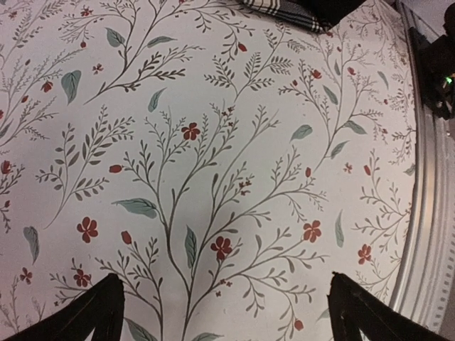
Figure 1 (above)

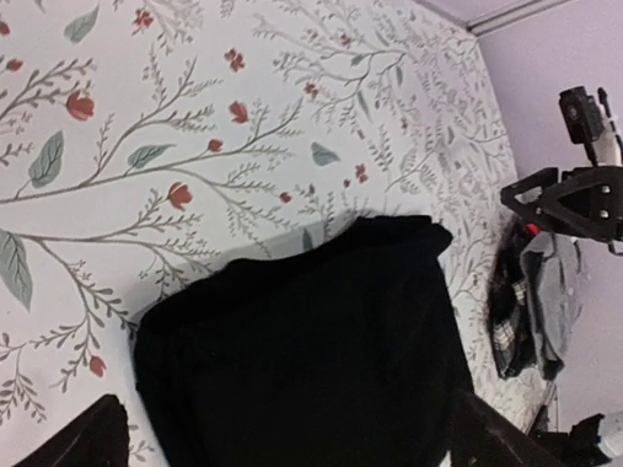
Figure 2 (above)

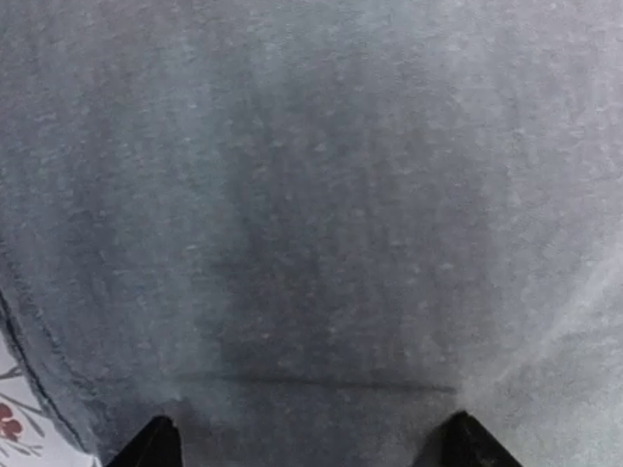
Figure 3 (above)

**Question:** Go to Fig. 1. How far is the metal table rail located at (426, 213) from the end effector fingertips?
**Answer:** 266 mm

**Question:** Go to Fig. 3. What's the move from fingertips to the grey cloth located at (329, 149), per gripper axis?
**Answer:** Right 3 mm, up 59 mm, forward 17 mm

